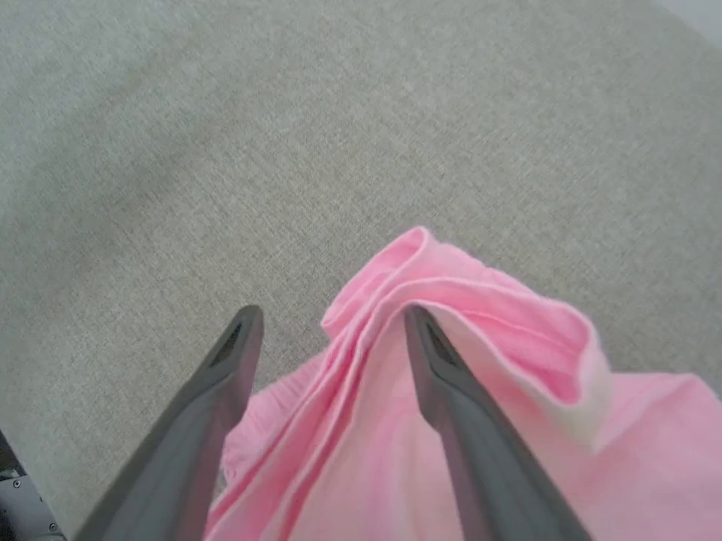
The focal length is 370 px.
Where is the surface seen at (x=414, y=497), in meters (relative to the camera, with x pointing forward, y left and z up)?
(0.145, -0.021, -0.089)

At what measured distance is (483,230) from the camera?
17.3 centimetres

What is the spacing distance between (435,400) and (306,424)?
0.07 metres

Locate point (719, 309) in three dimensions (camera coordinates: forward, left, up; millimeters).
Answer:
(174, -163, -18)

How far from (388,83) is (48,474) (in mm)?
247

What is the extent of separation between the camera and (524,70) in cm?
20.9

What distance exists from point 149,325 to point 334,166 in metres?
0.11

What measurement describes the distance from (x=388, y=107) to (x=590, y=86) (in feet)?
0.39

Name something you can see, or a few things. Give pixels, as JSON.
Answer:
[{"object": "garment", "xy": [668, 451]}]

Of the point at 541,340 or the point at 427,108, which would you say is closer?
the point at 541,340

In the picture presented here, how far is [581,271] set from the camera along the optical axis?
0.17m

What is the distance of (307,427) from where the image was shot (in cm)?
14.0

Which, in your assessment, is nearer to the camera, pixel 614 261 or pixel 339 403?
pixel 339 403

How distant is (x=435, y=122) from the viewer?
190 mm

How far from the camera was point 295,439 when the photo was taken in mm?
138

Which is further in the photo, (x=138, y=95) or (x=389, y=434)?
(x=138, y=95)

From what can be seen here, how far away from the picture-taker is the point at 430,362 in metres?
0.09

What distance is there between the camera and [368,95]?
7.56 inches
